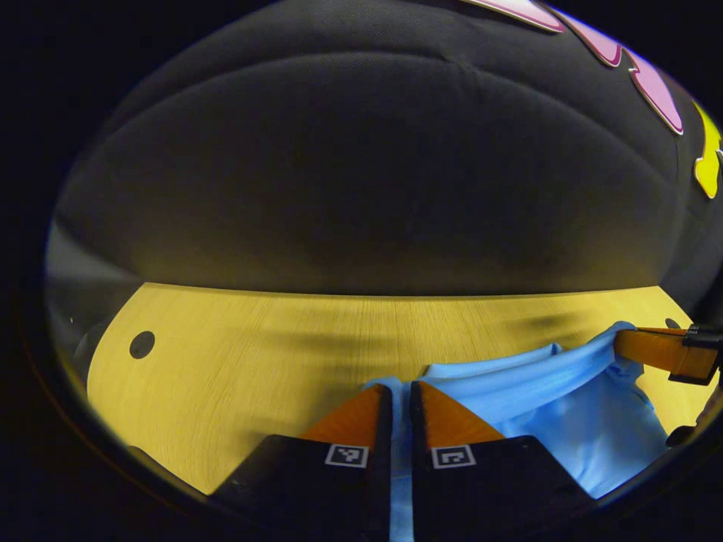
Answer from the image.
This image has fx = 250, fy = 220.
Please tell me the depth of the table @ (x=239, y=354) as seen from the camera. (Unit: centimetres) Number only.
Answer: 21.2
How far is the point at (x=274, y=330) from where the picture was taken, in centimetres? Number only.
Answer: 23.5
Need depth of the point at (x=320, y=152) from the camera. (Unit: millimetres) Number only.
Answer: 126
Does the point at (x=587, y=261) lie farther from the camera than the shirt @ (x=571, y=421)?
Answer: yes
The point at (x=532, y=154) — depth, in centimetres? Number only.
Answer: 10.9
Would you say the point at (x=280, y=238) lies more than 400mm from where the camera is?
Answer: no
